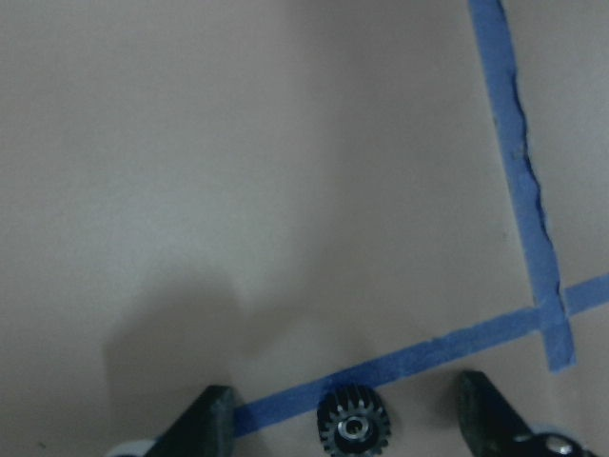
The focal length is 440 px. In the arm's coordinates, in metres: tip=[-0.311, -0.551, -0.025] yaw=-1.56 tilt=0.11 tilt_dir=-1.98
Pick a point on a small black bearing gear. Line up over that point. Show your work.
Small black bearing gear: at (352, 414)
Where the gripper would land: (341, 388)
Gap right in the image ≈ -0.001 m
Gap up in the image ≈ 0.007 m (as if seen from straight overhead; perspective puts the point's pixel below the landing spot)
Image right, in the arm's axes = (cos(yaw), sin(yaw)) = (cos(-1.56), sin(-1.56)) = (0.011, -1.000)
Image up, in the arm's axes = (-sin(yaw), cos(yaw)) = (1.000, 0.011)
Move = gap right × image right + gap up × image up = -0.001 × (0.011, -1.000) + 0.007 × (1.000, 0.011) = (0.007, 0.001) m
Goal = tip + move = (-0.311, -0.551) + (0.007, 0.001) = (-0.304, -0.550) m
Distance to move = √(0.007² + 0.001²) = 0.007 m
Lined up before the move (within 0.02 m)? 0.007 < 0.02, so yes
